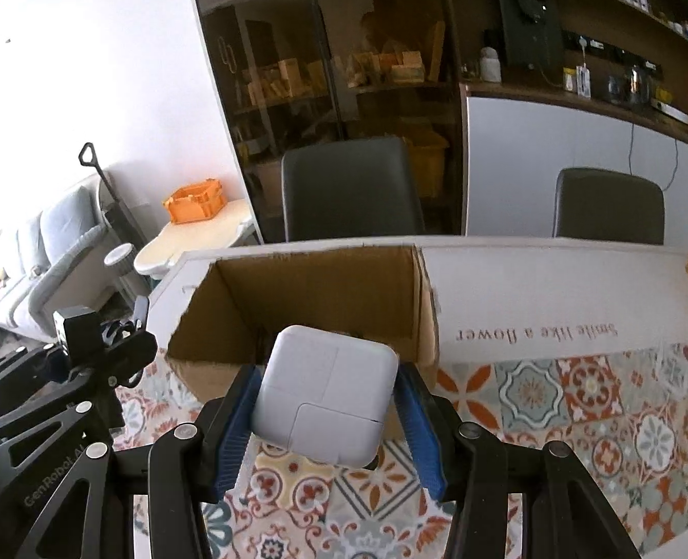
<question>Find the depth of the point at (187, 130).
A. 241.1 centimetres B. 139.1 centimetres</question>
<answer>B</answer>
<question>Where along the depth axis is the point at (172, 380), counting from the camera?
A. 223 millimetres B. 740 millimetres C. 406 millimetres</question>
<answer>C</answer>
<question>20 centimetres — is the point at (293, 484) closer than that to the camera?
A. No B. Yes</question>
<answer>A</answer>
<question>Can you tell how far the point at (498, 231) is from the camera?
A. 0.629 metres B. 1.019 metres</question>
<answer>B</answer>
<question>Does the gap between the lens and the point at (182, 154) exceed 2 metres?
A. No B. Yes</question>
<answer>A</answer>
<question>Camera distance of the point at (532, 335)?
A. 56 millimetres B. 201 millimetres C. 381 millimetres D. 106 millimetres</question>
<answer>C</answer>
